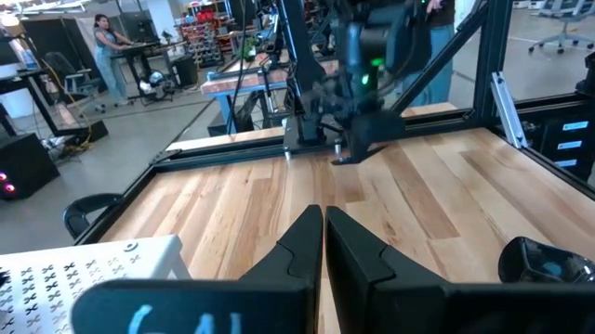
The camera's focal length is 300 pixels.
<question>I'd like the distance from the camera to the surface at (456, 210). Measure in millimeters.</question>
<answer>From the look of it, the surface at (456, 210) is 422 millimetres from the camera.</answer>
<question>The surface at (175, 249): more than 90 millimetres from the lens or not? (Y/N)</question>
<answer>Y</answer>
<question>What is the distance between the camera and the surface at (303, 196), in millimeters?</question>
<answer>The surface at (303, 196) is at a depth of 520 millimetres.</answer>
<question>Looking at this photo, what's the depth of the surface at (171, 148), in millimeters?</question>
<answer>The distance between the lens and the surface at (171, 148) is 809 millimetres.</answer>
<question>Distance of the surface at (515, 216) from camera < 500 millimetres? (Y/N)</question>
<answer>Y</answer>
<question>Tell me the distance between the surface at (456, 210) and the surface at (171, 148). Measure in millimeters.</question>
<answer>distance from the surface at (456, 210) to the surface at (171, 148) is roughly 695 millimetres</answer>
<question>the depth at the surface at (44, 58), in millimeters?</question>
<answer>Measured from the camera, the surface at (44, 58) is 4026 millimetres away.</answer>
